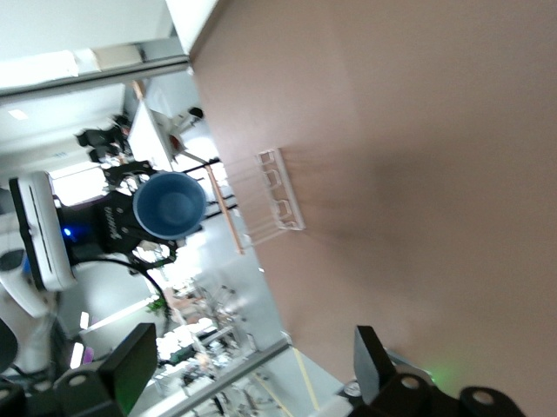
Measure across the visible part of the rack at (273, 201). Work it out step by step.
True size ≈ 22.9 cm
Edge pixels: (253, 170), (275, 236)
Size in pixels = √((275 − 253)² + (236 − 170)²) = 70 px
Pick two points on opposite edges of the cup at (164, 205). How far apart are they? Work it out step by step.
True size ≈ 7.3 cm
Edge pixels: (133, 205), (206, 205)
Size in pixels = 206 − 133 = 73 px
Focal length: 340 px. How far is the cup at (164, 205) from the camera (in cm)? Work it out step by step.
Depth = focal length × true size ÷ size in pixels = 340 × 7.3 ÷ 73 = 34.0 cm
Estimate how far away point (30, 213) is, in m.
0.32
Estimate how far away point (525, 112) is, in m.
0.38
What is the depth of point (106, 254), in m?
0.37
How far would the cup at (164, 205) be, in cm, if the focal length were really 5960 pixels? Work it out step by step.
Depth = focal length × true size ÷ size in pixels = 5960 × 7.3 ÷ 73 = 596.0 cm
